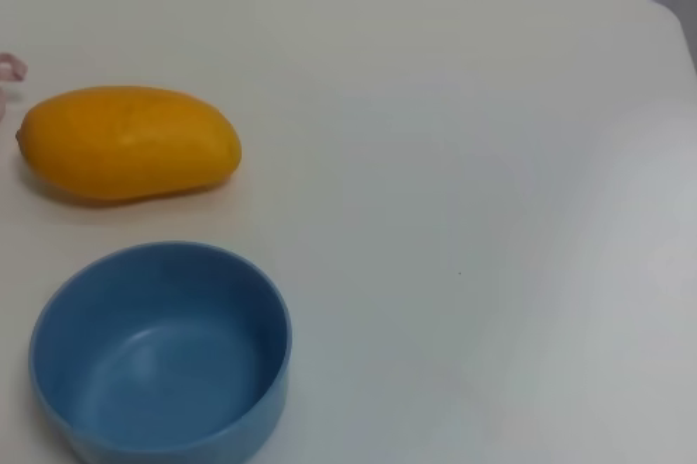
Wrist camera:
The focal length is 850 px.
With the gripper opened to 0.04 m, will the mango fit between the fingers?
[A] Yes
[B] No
B

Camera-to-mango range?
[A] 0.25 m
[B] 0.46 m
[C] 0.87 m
B

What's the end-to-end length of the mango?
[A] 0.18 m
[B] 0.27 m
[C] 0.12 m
C

